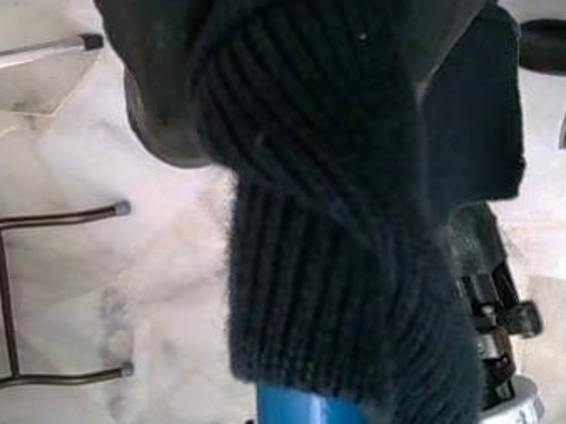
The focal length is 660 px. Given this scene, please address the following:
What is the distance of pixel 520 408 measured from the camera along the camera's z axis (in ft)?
0.947

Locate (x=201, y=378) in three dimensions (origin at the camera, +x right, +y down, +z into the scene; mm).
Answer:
(-160, 321, 1303)

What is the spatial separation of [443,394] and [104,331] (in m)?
1.316

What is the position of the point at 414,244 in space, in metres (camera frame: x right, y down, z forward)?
(0.012, 0.003, 0.063)

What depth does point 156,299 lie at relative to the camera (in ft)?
4.057

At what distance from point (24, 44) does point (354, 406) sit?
1.093 m

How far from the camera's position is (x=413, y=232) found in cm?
6.3

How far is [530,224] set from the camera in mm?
956

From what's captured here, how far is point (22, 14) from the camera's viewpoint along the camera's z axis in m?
1.012

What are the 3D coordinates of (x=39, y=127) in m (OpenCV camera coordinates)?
(-0.414, -0.143, 1.106)

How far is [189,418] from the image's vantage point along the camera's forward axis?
1.367 m

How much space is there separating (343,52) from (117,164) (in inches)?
42.78

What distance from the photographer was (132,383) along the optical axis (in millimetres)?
1365

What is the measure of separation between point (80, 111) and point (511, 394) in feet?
3.004

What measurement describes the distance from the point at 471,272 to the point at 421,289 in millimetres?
236

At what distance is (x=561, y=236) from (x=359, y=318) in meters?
0.968

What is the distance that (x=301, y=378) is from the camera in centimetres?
6.2

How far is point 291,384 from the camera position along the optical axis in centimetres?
6.3
